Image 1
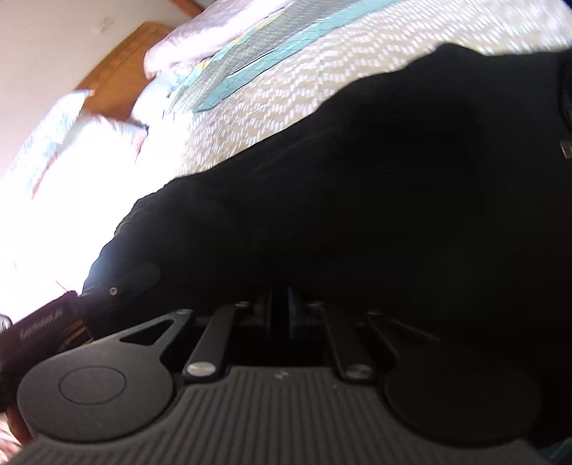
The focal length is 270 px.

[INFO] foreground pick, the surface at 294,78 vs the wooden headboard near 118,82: The surface at 294,78
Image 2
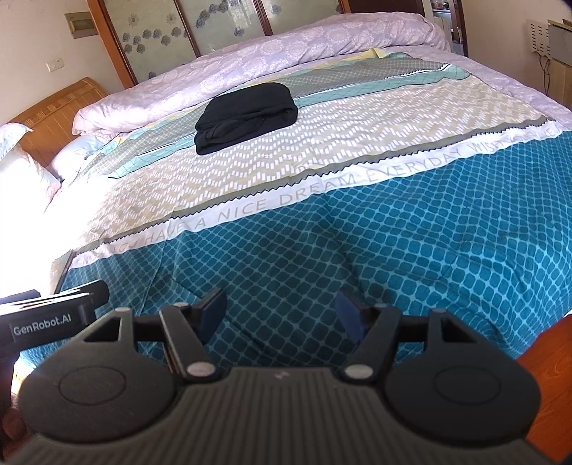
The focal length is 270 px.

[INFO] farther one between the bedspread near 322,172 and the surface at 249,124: The surface at 249,124
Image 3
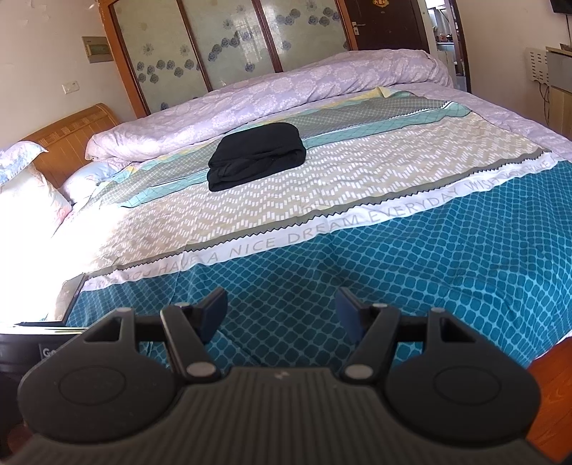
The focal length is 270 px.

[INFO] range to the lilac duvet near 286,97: 105.9 cm
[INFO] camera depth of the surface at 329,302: 23.7 cm
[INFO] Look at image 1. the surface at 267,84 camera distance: 32.9 cm
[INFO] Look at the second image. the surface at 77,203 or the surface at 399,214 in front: The surface at 399,214
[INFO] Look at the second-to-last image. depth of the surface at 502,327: 14.7 cm
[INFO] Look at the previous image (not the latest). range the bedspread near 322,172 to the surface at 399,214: 12.8 cm
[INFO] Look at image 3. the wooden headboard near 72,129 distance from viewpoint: 121.7 cm
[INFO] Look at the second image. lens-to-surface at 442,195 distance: 24.5 cm
